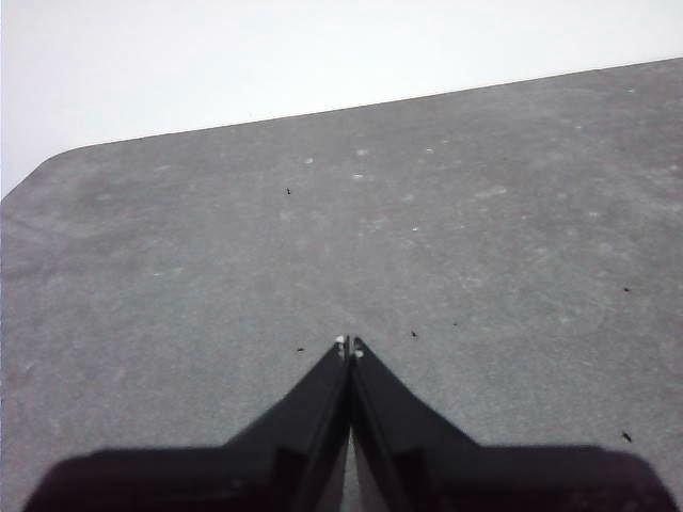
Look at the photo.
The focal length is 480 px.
Question: Please report the distance between the lens and the point at (559, 250). Roughly is fine.
Answer: About 375 millimeters.

Question: Check whether the distance from the camera to the point at (425, 227) is below 500 millimeters.
Answer: yes

Question: Depth reading at the point at (657, 157)? Roughly is fine.
Answer: 494 millimeters.

Question: I'd like to know the distance between the point at (35, 272) and the point at (559, 250). Roughly is fine.
Answer: ~445 millimeters

Question: How much greater is the camera distance to the point at (542, 115) than to the point at (622, 395)? Roughly is fine.
Answer: Roughly 378 millimeters farther from the camera.

Question: What distance is the point at (35, 272) from the camera at? Roughly is fine.
Answer: I'd say 433 millimeters.

Question: If I'm looking through this camera, how far away is the point at (128, 360)? Roughly is fine.
Answer: Approximately 322 millimeters.

Question: The point at (657, 157) to the point at (128, 360), how far? Roughly is fine.
Answer: Estimated: 519 millimeters.

